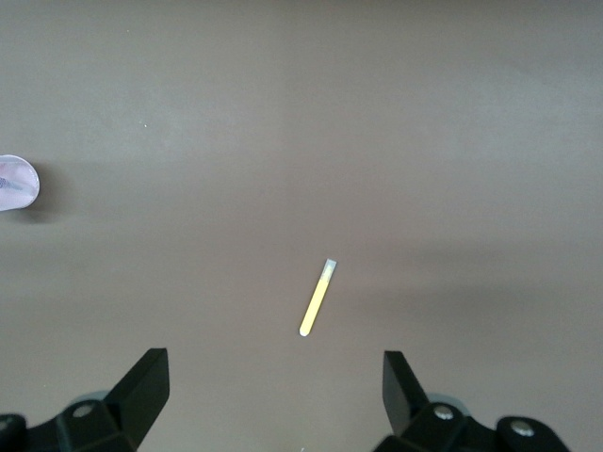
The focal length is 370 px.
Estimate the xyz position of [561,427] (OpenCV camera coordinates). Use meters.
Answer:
(0.445, 0.348, 0.626)

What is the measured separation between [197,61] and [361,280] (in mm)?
416

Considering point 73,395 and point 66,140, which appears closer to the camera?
point 66,140

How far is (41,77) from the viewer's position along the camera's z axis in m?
0.54

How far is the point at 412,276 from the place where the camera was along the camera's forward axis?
585 millimetres

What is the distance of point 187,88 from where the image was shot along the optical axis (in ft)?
1.77

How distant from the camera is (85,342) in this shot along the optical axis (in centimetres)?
59.6

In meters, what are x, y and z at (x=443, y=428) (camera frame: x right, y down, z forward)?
(0.038, 0.055, 0.098)

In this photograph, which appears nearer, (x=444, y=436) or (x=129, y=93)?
(x=444, y=436)

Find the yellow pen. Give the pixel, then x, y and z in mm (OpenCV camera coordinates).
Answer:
(316, 303), at (20, 122, 585)

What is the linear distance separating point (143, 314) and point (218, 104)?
0.35 meters

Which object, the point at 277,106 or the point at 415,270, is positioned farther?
the point at 415,270

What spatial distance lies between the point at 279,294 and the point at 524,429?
505 mm

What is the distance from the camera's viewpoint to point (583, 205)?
0.57m

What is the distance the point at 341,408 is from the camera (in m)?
0.62

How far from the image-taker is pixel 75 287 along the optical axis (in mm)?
582

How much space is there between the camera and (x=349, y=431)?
624mm

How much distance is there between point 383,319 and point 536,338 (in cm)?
25.9
